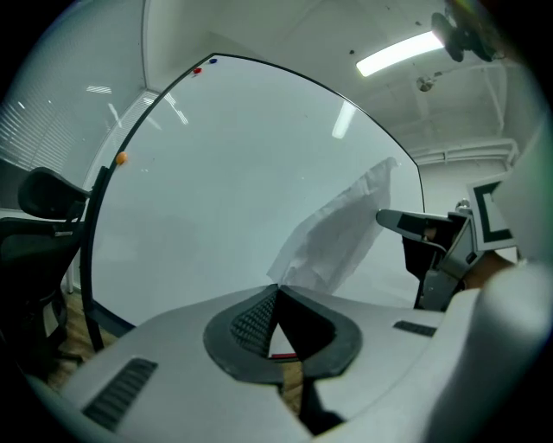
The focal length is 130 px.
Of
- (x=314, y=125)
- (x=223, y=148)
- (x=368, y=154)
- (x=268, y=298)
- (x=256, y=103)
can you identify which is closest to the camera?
(x=268, y=298)

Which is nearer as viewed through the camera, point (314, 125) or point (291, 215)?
point (291, 215)

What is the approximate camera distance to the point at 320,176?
28.4 cm

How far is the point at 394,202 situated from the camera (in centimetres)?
36.8

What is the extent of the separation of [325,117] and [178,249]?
0.505 metres

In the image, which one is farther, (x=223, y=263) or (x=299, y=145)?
(x=299, y=145)

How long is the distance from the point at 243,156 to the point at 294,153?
0.364 ft

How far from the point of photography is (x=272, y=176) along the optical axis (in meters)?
0.251

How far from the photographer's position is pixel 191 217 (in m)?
0.205

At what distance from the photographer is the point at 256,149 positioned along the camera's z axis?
24.8 centimetres

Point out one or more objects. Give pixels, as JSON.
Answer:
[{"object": "paper", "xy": [341, 227]}]

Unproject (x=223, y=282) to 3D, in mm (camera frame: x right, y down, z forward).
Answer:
(-94, 107, 209)

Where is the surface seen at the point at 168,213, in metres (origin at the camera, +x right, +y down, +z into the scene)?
(-0.195, -0.016, 0.194)

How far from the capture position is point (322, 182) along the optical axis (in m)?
0.284

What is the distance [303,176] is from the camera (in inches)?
10.65

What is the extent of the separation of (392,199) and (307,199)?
358 mm

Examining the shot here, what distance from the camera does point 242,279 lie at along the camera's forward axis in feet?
0.715

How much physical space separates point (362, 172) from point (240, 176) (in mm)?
340
